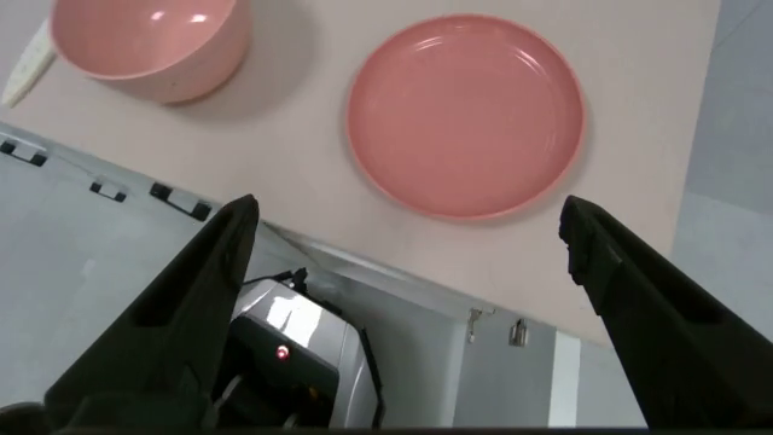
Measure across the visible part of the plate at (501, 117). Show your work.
True size: about 17.5 cm
Opposite edges: (346, 117), (585, 117)
Size in pixels = 585 - 346 = 239 px
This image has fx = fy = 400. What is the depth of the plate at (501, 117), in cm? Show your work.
Distance = focal length * true size / size in pixels = 400 * 17.5 / 239 = 29.3 cm
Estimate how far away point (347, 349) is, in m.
0.830
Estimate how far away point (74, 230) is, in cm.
123.8
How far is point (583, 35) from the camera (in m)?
0.318
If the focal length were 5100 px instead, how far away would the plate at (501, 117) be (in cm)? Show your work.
Distance = focal length * true size / size in pixels = 5100 * 17.5 / 239 = 373.4 cm
